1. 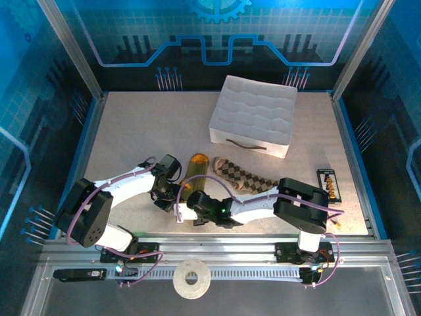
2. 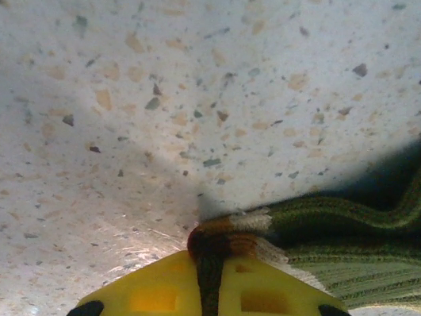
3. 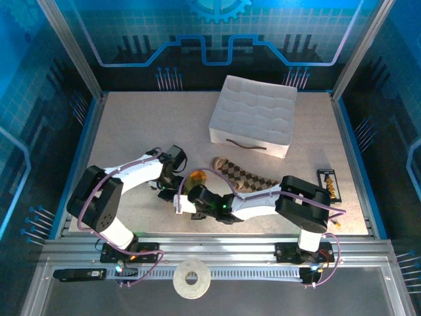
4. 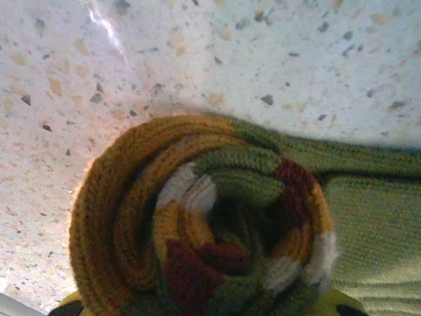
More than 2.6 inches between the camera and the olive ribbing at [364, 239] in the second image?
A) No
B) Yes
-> B)
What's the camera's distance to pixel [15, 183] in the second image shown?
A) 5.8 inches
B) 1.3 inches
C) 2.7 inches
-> C)
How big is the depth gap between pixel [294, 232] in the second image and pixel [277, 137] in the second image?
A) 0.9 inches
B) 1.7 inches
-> A)
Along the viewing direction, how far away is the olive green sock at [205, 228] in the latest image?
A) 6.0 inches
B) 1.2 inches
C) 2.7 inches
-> C)
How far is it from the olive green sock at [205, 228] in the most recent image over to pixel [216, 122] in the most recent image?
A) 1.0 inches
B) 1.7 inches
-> A)
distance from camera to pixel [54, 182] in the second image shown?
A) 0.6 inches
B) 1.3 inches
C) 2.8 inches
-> C)
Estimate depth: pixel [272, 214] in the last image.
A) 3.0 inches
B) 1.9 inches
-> A)
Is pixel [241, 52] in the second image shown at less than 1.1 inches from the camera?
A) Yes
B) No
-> B)
